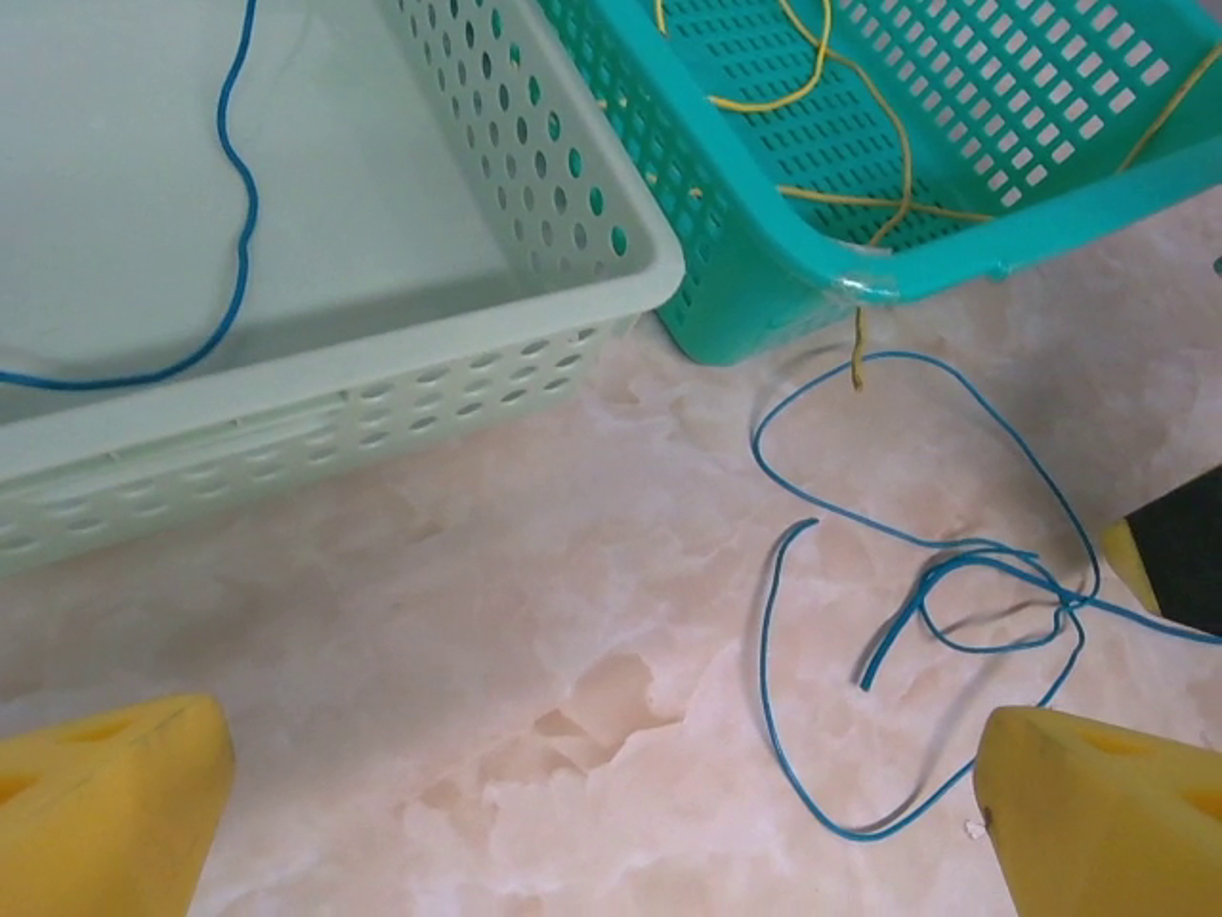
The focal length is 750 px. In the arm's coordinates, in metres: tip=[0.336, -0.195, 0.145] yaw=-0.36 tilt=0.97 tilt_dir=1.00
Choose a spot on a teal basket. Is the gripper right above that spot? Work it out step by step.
Teal basket: at (1024, 100)
Where the gripper would land: (463, 801)
Offset right in the image ≈ 0.221 m
Offset up in the image ≈ 0.294 m
Image right, in the arm's axes = (cos(yaw), sin(yaw)) = (cos(-0.36), sin(-0.36)) = (0.936, -0.352)
Image up, in the arm's axes = (-sin(yaw), cos(yaw)) = (0.352, 0.936)
Move = offset right × image right + offset up × image up = 0.221 × (0.936, -0.352) + 0.294 × (0.352, 0.936) = (0.310, 0.197) m
Goal = tip + move = (0.336, -0.195) + (0.310, 0.197) = (0.646, 0.002) m
Length of the move = √(0.310² + 0.197²) = 0.367 m
Lined up (within 0.02 m)? 0.367 ≥ 0.02, so no
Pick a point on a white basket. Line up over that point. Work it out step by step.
White basket: at (464, 323)
Where the gripper would land: (463, 801)
Offset right in the image ≈ -0.019 m
Offset up in the image ≈ 0.093 m
Image right, in the arm's axes = (cos(yaw), sin(yaw)) = (cos(-0.36), sin(-0.36)) = (0.936, -0.352)
Image up, in the arm's axes = (-sin(yaw), cos(yaw)) = (0.352, 0.936)
Move = offset right × image right + offset up × image up = -0.019 × (0.936, -0.352) + 0.093 × (0.352, 0.936) = (0.015, 0.094) m
Goal = tip + move = (0.336, -0.195) + (0.015, 0.094) = (0.351, -0.101) m
Length of the move = √(0.015² + 0.094²) = 0.095 m
Lined up already (within 0.02 m)? 0.095 ≥ 0.02, so no
